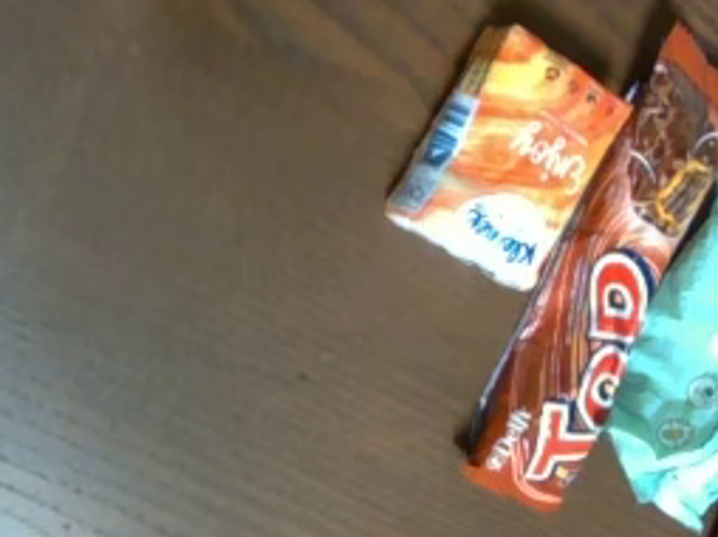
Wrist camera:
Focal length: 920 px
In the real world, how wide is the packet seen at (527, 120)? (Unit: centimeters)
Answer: 5.4 centimeters
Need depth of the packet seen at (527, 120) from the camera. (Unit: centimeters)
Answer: 29.4 centimeters
